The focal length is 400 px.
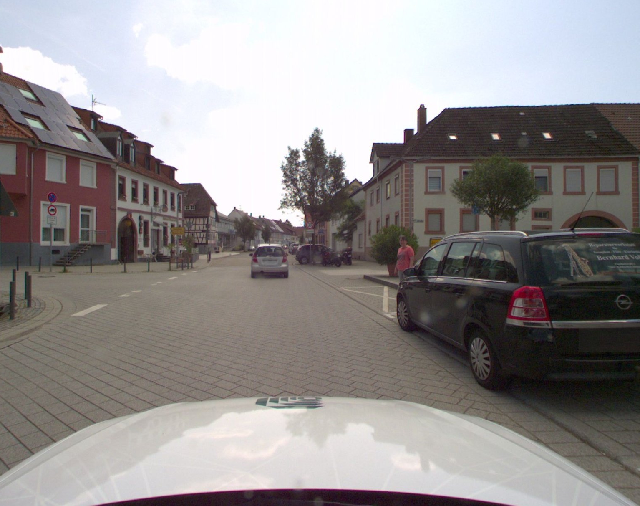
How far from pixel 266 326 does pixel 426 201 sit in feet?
73.4

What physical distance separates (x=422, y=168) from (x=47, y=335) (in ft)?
82.1

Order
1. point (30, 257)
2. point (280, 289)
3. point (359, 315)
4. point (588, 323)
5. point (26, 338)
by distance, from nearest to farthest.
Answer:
point (588, 323), point (26, 338), point (359, 315), point (280, 289), point (30, 257)

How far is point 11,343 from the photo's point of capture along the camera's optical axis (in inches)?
239

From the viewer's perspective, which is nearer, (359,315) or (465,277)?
(465,277)

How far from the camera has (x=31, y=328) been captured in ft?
23.3

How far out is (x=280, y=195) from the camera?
98.7 ft

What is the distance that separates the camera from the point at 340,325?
25.2ft

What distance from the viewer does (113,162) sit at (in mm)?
29019

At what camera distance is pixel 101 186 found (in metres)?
28.5

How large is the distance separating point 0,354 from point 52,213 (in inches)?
741

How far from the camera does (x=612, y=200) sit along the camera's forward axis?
2752 centimetres

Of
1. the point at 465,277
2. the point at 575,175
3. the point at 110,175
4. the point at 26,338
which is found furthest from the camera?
the point at 110,175

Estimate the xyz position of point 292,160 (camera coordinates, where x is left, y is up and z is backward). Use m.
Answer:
(2.17, 6.86, -30.23)

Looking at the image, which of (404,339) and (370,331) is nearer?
(404,339)

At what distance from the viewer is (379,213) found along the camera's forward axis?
1361 inches

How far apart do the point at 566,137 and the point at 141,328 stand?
101 feet

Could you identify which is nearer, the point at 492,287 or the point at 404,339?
the point at 492,287

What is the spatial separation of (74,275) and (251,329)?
16.5 metres

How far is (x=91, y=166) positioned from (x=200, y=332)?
87.1ft

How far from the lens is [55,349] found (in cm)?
578

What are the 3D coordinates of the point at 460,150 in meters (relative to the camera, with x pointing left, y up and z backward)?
(-9.26, 6.79, -28.02)

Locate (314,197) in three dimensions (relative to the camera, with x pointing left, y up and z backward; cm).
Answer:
(49, 390, -2859)
